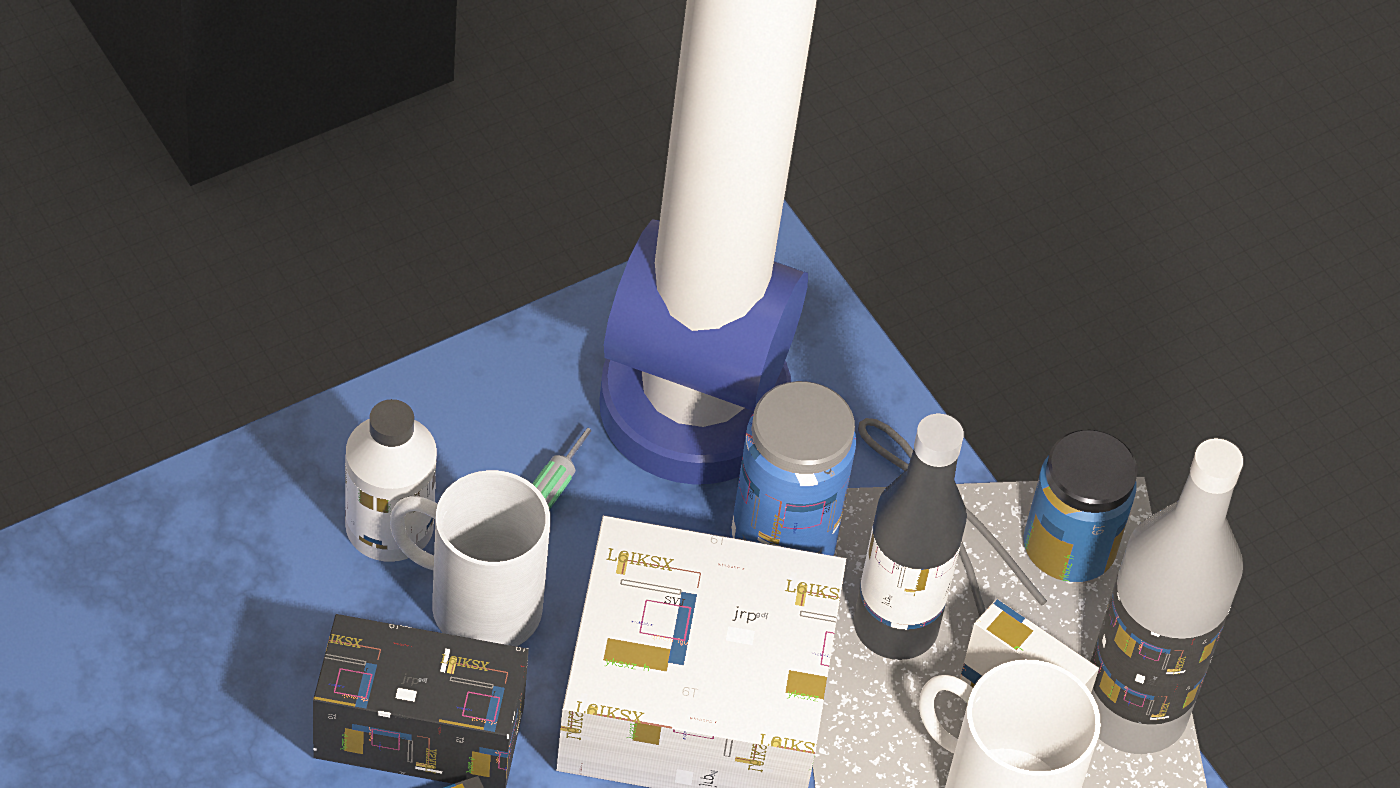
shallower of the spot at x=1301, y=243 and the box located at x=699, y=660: the box located at x=699, y=660
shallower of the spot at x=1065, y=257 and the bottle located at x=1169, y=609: the bottle located at x=1169, y=609
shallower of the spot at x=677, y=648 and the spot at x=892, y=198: the spot at x=677, y=648
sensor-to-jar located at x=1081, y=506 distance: 2.53 m
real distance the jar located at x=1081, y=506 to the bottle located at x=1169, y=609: 0.16 m
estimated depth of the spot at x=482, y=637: 2.52 m
